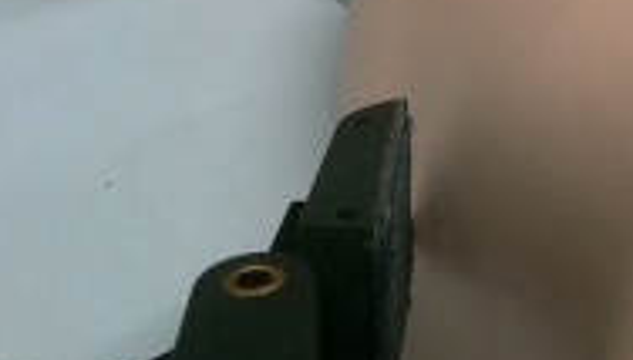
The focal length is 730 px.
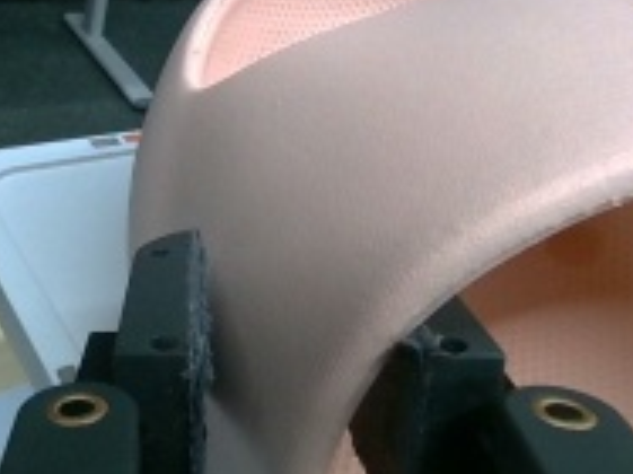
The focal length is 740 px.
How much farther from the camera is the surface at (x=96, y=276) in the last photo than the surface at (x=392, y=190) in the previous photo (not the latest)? 10.3 centimetres
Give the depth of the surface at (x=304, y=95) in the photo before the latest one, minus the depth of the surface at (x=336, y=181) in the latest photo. 7.6 centimetres
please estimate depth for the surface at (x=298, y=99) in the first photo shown ~16.7 centimetres
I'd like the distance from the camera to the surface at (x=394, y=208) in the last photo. ~8.5 centimetres
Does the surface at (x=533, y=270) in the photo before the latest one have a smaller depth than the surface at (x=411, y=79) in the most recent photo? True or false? true
